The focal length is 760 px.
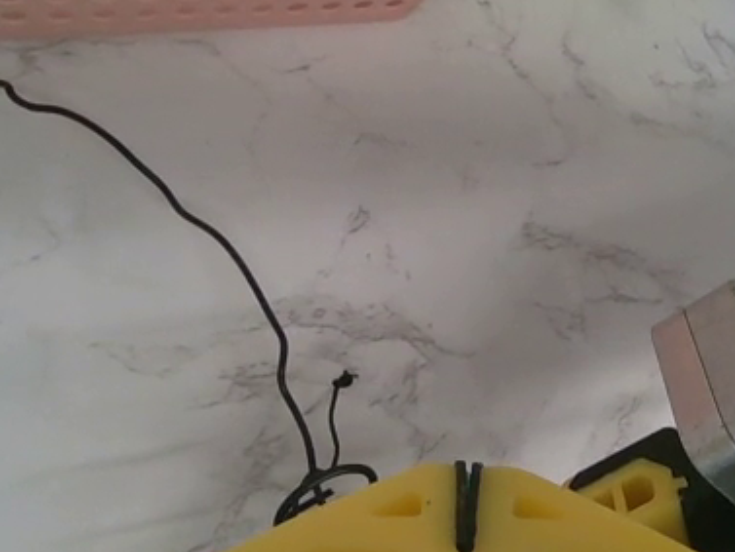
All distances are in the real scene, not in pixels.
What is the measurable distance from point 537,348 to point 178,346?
0.16 m

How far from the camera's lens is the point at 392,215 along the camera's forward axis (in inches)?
13.32

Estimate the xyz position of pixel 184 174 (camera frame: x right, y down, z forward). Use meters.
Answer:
(-0.072, -0.040, 0.314)

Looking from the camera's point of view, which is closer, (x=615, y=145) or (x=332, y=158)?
(x=332, y=158)

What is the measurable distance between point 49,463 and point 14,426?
0.02 meters

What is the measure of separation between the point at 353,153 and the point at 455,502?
0.884 feet

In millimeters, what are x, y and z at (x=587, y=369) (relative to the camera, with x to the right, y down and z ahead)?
(106, 45, 355)

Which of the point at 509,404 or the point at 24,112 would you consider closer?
the point at 24,112

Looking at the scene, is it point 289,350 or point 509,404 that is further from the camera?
point 509,404

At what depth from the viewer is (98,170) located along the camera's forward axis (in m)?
0.30

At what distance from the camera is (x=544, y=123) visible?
372 mm

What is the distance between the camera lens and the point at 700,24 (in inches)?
16.46

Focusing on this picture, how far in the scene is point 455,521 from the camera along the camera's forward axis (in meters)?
0.08

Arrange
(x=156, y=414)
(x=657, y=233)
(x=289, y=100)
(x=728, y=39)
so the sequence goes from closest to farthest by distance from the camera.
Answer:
(x=156, y=414)
(x=289, y=100)
(x=657, y=233)
(x=728, y=39)

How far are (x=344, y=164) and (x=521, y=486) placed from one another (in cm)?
26.3

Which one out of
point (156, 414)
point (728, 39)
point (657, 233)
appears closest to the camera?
point (156, 414)

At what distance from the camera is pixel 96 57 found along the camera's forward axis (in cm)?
31.1

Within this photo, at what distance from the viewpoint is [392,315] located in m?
0.33

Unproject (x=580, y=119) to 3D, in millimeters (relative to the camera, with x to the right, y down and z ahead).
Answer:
(109, -80, 379)

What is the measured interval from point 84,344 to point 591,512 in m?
0.25

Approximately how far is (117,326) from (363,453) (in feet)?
0.35

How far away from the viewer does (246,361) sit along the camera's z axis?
1.011 ft

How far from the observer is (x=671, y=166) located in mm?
393
